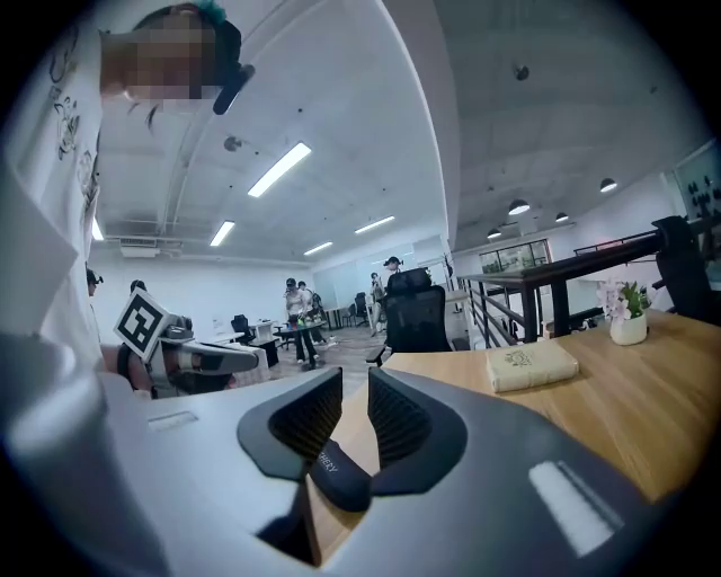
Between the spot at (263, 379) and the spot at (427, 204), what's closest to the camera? the spot at (263, 379)
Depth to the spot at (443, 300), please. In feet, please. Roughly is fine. 4 feet
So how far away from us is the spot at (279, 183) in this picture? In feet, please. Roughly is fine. 10 feet
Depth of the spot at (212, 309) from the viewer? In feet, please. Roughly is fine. 13 feet
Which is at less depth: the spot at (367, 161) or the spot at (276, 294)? the spot at (367, 161)
